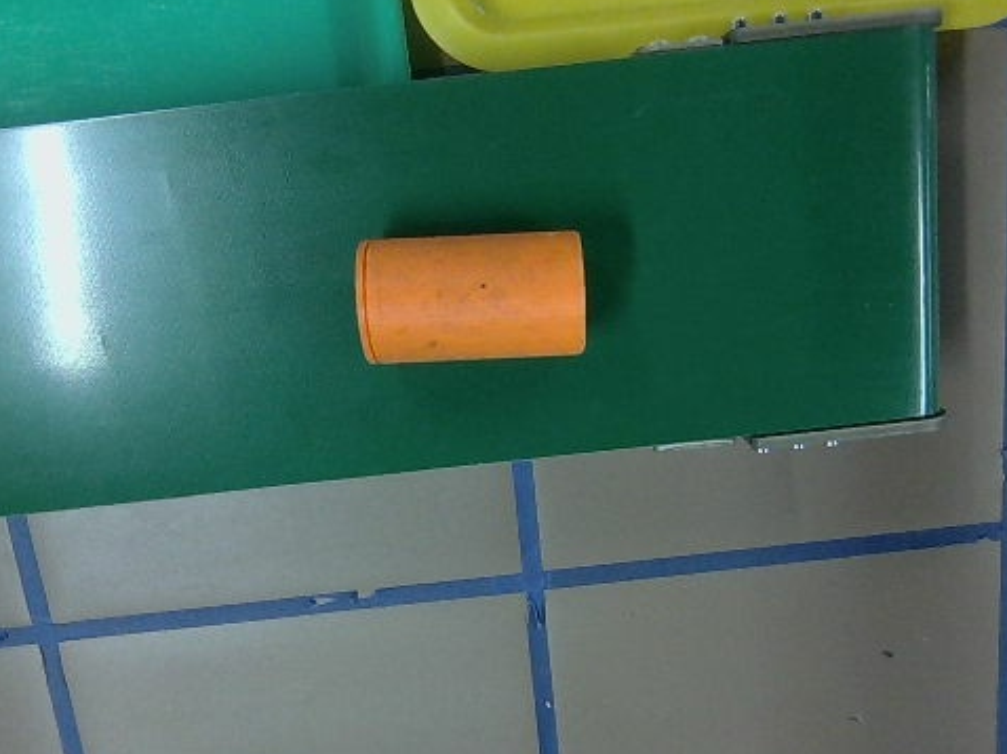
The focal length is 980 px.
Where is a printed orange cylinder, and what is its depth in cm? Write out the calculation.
Position in the image: (464, 295)
Edge pixels: (356, 302), (584, 292)
Span in pixels = √((584 - 356)² + (302 - 292)²) = 228 px
Physical span ≈ 8.0 cm
Distance = focal length × physical span / span in pixels = 980 × 8.0 / 228 = 34.4 cm
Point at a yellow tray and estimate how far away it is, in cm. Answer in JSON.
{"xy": [510, 1], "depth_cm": 42.0}
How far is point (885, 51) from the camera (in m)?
0.362
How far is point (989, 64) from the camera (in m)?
0.431
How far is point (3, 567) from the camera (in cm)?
48.0
